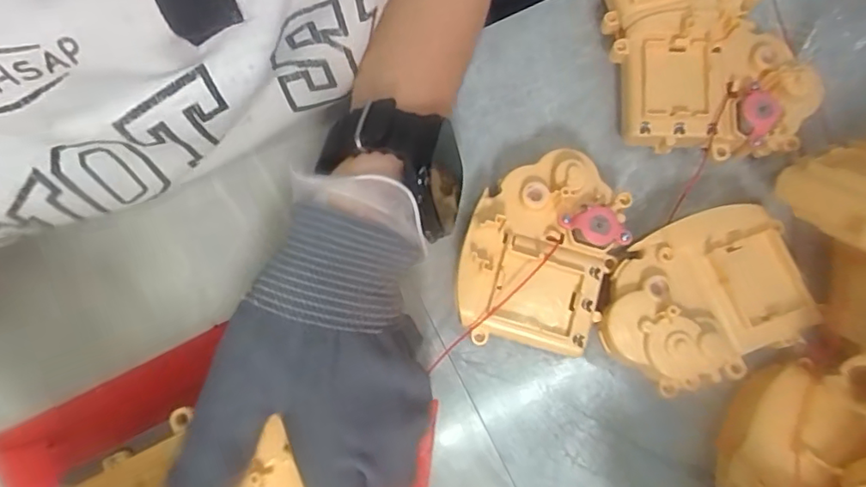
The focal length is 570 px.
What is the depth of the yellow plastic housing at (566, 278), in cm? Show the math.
Edge pixels: (565, 147), (565, 356)
Physical span ≈ 10.3 cm
Apparent span = 356 − 147 = 209 px
Depth = focal length × physical span / apparent span = 570 × 10.3 / 209 = 28.1 cm
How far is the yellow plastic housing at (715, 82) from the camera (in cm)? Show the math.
Edge pixels: (618, 84), (823, 86)
Physical span ≈ 10.8 cm
Apparent span = √((823 − 618)² + (86 − 84)²) = 205 px
Depth = focal length × physical span / apparent span = 570 × 10.8 / 205 = 30.0 cm
